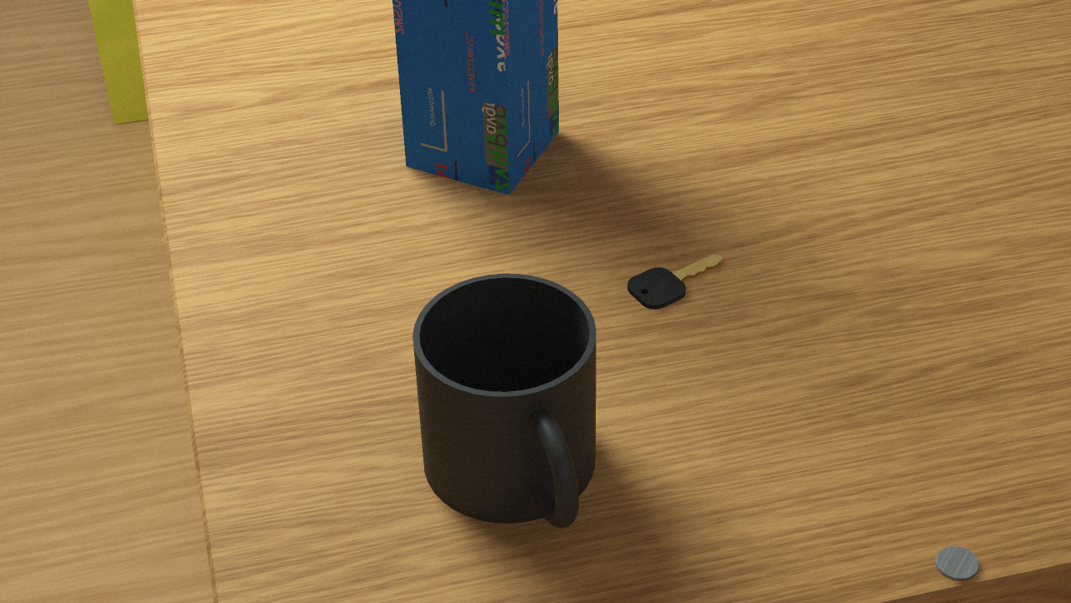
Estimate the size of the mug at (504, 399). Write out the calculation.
Physical size ≈ 11.3 cm
Edges: (504, 274), (504, 523)
Apparent size = 523 - 274 = 249 px
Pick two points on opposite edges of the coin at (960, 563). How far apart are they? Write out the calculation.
Physical size ≈ 1.9 cm
Edges: (935, 563), (978, 563)
Apparent size = 978 - 935 = 43 px
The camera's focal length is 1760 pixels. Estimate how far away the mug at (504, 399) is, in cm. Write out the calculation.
Distance = focal length * physical size / apparent size = 1760 * 11.3 / 249 = 79.9 cm
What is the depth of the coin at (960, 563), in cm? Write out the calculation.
Distance = focal length * physical size / apparent size = 1760 * 1.9 / 43 = 77.8 cm
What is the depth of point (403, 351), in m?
0.889
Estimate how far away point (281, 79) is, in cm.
107.7
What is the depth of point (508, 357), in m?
0.839
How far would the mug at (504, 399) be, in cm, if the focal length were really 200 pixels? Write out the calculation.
Distance = focal length * physical size / apparent size = 200 * 11.3 / 249 = 9.1 cm
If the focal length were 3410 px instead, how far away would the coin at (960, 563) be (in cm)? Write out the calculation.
Distance = focal length * physical size / apparent size = 3410 * 1.9 / 43 = 150.7 cm
